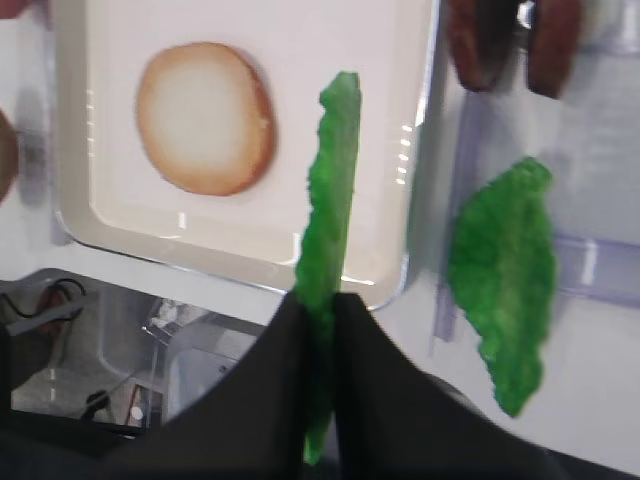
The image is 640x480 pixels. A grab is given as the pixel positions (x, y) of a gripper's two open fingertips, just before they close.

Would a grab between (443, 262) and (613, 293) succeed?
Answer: Yes

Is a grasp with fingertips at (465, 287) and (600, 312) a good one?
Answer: Yes

